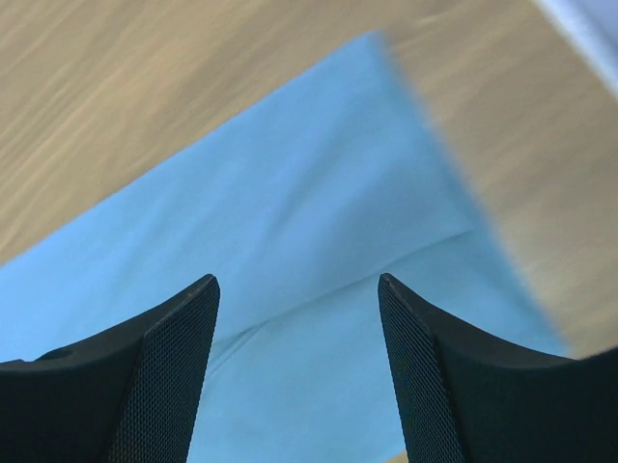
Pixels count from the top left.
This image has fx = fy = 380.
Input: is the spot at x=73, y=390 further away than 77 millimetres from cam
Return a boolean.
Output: false
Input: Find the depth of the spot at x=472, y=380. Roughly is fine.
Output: 62 millimetres.
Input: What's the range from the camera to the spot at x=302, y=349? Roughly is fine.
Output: 254 millimetres or so.
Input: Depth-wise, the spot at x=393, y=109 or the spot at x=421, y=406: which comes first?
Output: The spot at x=421, y=406 is nearer the lens.
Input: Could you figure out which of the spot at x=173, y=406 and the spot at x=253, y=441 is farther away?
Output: It would be the spot at x=253, y=441.
